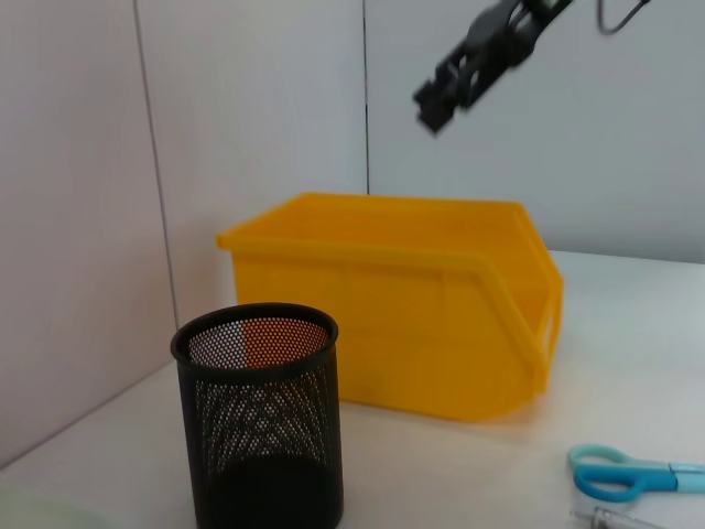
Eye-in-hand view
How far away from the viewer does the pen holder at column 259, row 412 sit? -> The pen holder at column 259, row 412 has a depth from the camera of 31 centimetres.
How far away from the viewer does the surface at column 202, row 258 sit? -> The surface at column 202, row 258 has a depth from the camera of 56 centimetres.
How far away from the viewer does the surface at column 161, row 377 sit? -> The surface at column 161, row 377 has a depth from the camera of 51 centimetres.
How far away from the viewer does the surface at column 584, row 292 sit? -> The surface at column 584, row 292 has a depth from the camera of 66 centimetres.
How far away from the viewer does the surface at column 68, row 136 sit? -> The surface at column 68, row 136 has a depth from the camera of 42 centimetres.
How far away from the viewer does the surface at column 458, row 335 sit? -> The surface at column 458, row 335 has a depth from the camera of 41 centimetres.
